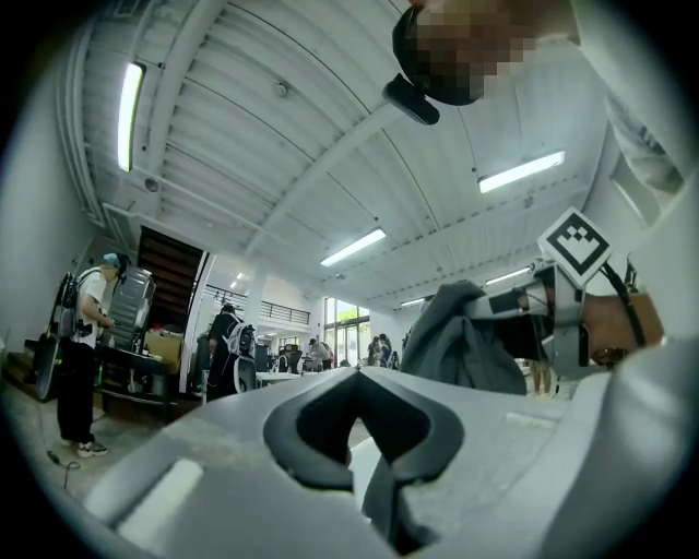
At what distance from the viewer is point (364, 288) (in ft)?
14.37

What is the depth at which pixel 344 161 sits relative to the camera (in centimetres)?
142.3

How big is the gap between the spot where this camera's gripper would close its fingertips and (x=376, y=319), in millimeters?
5381

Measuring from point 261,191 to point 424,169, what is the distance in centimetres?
187.1

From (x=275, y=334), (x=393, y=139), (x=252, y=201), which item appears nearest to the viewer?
(x=393, y=139)

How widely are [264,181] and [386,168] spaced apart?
133.9 centimetres

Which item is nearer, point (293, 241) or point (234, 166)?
point (234, 166)

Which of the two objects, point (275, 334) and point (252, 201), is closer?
point (252, 201)

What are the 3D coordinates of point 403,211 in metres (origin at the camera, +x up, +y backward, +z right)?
(0.971, -2.042, 0.662)

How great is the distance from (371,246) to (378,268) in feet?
1.60

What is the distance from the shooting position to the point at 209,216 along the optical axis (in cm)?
183.0

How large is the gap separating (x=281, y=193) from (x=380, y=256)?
192.9 centimetres

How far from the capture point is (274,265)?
2.96m

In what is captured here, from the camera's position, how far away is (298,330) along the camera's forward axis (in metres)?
5.09

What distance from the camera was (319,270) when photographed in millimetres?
3436

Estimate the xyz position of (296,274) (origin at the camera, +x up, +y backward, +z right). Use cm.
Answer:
(19.4, -333.3, -120.0)

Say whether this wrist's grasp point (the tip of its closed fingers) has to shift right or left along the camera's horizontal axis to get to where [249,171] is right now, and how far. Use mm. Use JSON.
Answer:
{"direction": "left", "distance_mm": 1136}

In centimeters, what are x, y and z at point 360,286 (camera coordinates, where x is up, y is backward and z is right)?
(-7.1, -420.6, 18.3)

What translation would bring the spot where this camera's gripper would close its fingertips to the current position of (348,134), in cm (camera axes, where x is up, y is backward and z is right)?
(134.7, -102.6, -5.1)

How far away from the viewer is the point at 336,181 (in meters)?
1.64

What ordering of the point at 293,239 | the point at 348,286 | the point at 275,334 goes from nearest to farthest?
the point at 293,239, the point at 348,286, the point at 275,334

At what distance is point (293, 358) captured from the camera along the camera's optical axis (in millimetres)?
3184

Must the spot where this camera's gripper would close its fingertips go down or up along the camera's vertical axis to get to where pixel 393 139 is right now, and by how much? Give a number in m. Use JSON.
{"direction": "up", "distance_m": 1.401}

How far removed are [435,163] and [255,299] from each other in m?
3.18

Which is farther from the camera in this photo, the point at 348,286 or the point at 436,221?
the point at 348,286

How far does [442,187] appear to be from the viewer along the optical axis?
1.67m

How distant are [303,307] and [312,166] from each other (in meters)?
4.60
